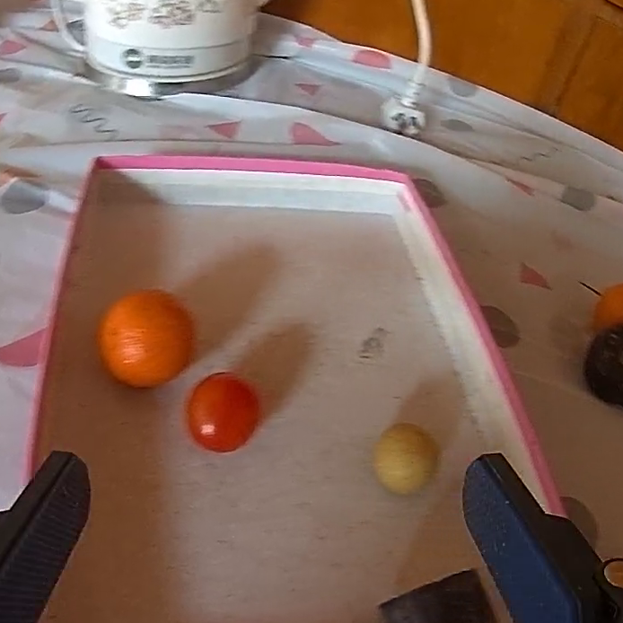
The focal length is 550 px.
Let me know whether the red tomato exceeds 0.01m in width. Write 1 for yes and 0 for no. 1
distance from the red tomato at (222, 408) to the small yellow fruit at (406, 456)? about 0.071m
